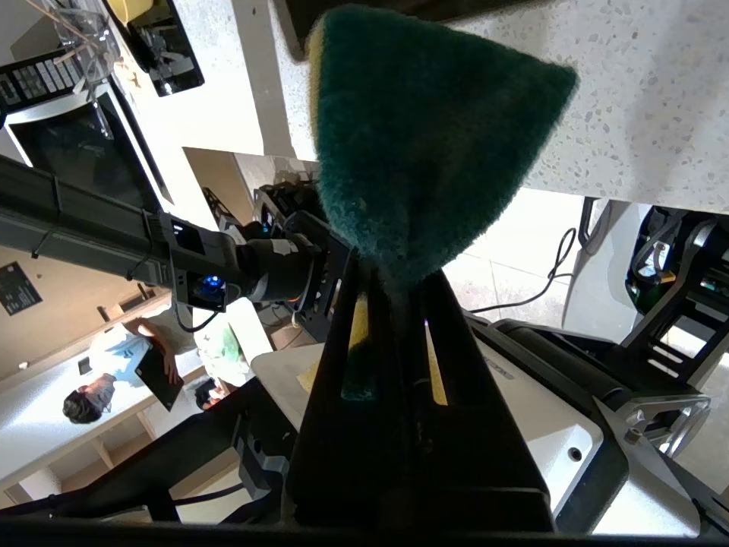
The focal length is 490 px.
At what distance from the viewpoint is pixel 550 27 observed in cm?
23.6

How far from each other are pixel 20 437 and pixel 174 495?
3.161 m

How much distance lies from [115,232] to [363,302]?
449mm

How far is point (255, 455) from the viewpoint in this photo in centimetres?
30.0

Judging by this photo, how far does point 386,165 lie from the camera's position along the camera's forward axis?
98 mm

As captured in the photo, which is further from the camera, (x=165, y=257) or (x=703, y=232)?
(x=703, y=232)

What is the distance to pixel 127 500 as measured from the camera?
0.301m

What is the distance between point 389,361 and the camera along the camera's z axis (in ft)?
0.303

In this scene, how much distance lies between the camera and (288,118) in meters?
0.526

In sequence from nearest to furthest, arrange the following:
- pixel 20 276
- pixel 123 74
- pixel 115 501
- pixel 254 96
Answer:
pixel 115 501 → pixel 254 96 → pixel 123 74 → pixel 20 276

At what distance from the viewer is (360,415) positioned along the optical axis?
0.084 meters

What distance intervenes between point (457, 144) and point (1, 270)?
3.394 m

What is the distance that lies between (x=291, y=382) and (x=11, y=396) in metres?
3.363

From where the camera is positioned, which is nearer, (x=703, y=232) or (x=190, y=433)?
(x=190, y=433)

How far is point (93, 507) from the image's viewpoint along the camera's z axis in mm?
292

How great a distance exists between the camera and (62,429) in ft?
9.399

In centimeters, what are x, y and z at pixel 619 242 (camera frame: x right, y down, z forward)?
(50.4, -6.1, 99.0)

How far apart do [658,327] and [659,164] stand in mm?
748

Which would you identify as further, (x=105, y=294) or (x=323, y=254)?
(x=105, y=294)

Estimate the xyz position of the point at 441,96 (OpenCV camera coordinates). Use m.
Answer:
(0.015, -0.035, 0.097)

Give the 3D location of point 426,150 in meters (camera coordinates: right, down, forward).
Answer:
(0.012, -0.025, 0.099)

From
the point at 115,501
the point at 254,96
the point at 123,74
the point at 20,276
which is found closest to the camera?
the point at 115,501

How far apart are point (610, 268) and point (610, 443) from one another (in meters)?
0.724
